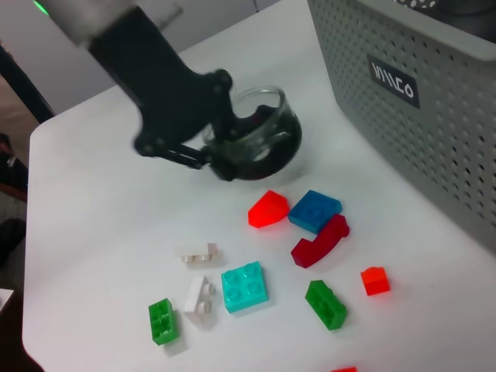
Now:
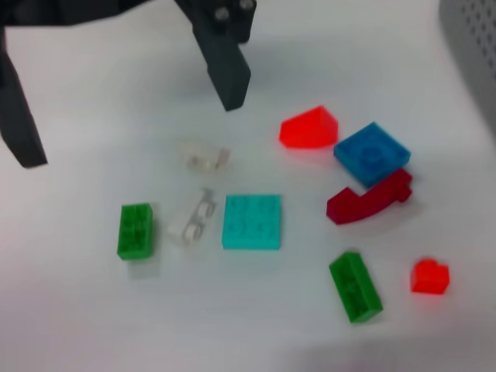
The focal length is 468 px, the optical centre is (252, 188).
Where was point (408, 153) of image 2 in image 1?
[339, 202]
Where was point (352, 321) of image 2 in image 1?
[329, 329]
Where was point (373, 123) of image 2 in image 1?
[310, 191]
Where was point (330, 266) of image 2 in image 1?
[306, 297]
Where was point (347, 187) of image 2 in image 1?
[302, 238]
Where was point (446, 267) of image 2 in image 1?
[382, 268]
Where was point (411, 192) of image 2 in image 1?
[349, 228]
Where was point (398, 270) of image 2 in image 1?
[355, 284]
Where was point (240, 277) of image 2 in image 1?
[245, 328]
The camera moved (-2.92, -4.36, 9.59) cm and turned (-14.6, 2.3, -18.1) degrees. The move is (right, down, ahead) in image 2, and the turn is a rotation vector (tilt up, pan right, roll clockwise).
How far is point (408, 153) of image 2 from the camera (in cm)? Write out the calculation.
Same point in image 1: (339, 202)
Lens distortion: small
Corrected for the turn = (339, 202) rotated by (14.6, -2.3, 18.1) degrees = (331, 107)
Disparity in x = 331 - 408 = -77 px
Pixels from centre = 331 - 252 = 79 px
Depth = (focal length * move right - pixels from centre * move ahead) / disparity = (468 * (-2.92) - 79 * 9.59) / (-77) = (-1366.56 - 757.61) / (-77) = -2124.17 / (-77) = 27.6 cm
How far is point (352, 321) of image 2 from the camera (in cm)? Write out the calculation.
Same point in image 1: (329, 329)
Lens distortion: small
Corrected for the turn = (329, 329) rotated by (14.6, -2.3, 18.1) degrees = (280, 220)
Disparity in y = 220 - 321 = -101 px
Pixels from centre = 220 - 188 = 32 px
Depth = (focal length * move down - pixels from centre * move ahead) / disparity = (468 * (-4.36) - 32 * 9.59) / (-101) = (-2040.48 - 306.88) / (-101) = -2347.36 / (-101) = 23.2 cm
